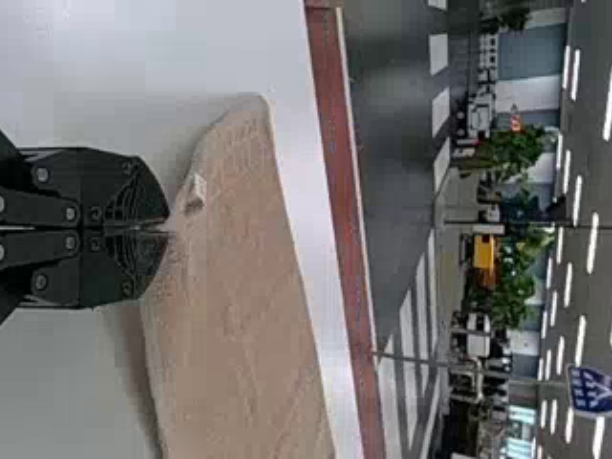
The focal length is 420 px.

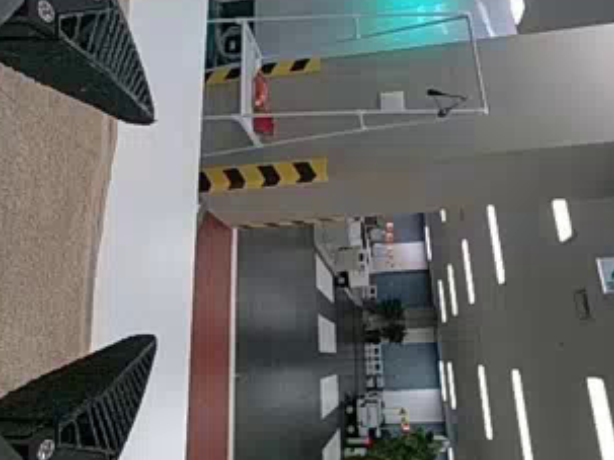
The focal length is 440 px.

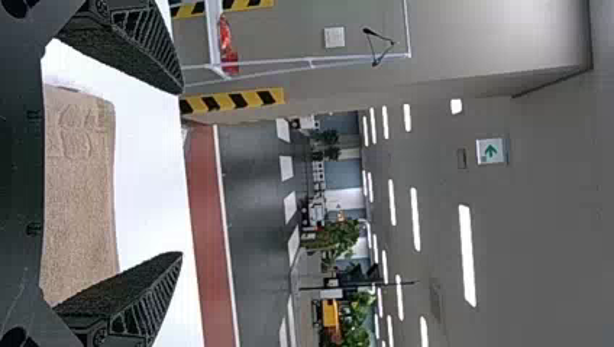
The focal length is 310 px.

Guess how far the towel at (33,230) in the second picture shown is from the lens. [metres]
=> 0.32 m.
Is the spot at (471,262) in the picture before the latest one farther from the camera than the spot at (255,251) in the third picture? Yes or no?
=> Yes.
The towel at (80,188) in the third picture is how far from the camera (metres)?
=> 0.32 m.
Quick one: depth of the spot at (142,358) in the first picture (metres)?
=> 0.35 m.
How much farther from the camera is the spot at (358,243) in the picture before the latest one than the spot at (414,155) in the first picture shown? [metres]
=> 3.54 m.
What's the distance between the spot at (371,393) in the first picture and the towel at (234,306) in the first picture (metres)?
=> 3.92 m.
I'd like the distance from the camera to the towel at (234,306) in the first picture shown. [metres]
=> 0.43 m.
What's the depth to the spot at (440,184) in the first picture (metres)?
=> 7.15 m.
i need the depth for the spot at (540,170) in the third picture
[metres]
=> 2.43 m.
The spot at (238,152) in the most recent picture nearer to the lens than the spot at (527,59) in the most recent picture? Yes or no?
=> No.
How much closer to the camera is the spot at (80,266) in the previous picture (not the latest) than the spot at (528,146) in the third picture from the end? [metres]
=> 8.18 m.
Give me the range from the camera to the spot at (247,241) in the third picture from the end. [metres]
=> 0.44 m.
